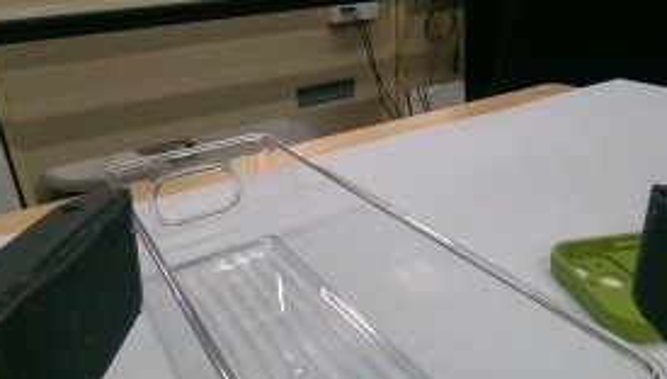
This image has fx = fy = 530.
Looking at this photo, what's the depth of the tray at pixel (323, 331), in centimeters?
Maybe 26.8 centimeters.
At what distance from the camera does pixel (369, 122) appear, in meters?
The depth is 1.869 meters.
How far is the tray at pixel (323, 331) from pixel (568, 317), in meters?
That's roughly 0.137 meters.
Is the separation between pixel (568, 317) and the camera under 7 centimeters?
Nope.
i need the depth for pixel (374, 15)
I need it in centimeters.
I'd say 165.7 centimeters.
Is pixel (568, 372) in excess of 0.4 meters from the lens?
Nope.
